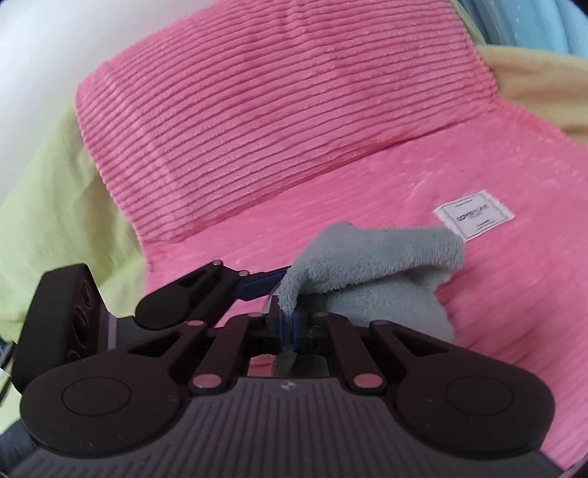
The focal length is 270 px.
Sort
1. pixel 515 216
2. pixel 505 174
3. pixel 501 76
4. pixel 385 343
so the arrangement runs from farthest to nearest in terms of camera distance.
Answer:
pixel 501 76 > pixel 505 174 > pixel 515 216 > pixel 385 343

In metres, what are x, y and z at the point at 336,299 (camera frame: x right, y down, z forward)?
(0.021, 0.030, 0.125)

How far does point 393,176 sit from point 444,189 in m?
0.10

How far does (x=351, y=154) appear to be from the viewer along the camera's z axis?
50.9cm

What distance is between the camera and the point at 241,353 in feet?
0.23

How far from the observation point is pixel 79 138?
1.598ft

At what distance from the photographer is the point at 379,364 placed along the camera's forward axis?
0.239 ft

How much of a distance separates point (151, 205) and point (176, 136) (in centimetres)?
15.9

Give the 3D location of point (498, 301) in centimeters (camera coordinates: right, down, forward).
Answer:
(17.2, 5.5, 17.5)

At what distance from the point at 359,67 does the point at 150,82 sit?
1.390 feet

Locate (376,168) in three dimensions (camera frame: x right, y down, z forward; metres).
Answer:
(0.148, -0.114, 0.453)

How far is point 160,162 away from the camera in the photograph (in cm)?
50.6

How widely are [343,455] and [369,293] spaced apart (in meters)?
0.10

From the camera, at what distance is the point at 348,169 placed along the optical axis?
0.50 metres

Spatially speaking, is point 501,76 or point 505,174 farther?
point 501,76

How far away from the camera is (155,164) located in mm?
507

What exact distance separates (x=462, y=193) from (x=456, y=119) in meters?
0.28

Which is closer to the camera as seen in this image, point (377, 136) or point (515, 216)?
point (515, 216)

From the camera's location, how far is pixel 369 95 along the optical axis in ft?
1.56

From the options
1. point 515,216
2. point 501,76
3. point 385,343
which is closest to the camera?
point 385,343

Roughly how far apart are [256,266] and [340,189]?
19.0cm

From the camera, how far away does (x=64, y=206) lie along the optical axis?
547 mm

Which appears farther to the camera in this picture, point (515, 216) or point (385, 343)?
point (515, 216)
